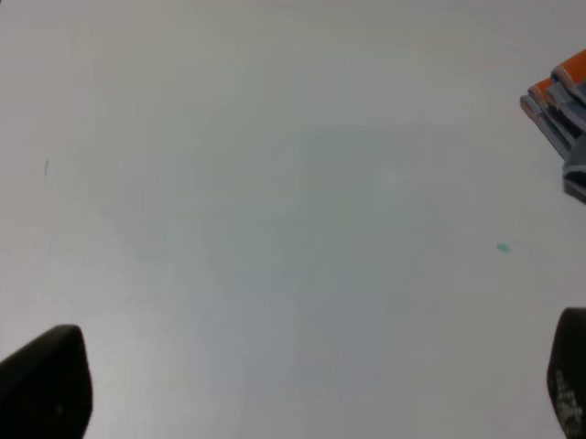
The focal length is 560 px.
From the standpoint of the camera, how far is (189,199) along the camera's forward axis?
15.71 inches

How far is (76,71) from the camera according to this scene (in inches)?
17.91

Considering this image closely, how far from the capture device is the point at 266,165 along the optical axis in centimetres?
41.7

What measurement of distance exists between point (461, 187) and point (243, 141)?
0.551 feet

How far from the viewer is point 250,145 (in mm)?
425

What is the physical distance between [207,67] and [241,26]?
57 millimetres

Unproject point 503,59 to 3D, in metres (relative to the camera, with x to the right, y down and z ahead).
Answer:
(0.181, -0.136, 0.482)

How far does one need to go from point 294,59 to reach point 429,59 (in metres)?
0.116

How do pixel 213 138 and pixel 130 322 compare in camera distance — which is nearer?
pixel 130 322

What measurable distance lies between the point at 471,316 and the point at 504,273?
0.138ft

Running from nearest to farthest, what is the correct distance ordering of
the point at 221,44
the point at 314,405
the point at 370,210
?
the point at 314,405 → the point at 370,210 → the point at 221,44

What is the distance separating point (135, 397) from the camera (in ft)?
1.080

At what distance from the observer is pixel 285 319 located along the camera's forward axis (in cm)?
35.7

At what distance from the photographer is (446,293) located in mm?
372

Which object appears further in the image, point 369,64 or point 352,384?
point 369,64

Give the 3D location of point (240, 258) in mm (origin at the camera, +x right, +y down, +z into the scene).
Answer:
(-35, 28, 378)

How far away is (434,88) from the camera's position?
18.22 inches
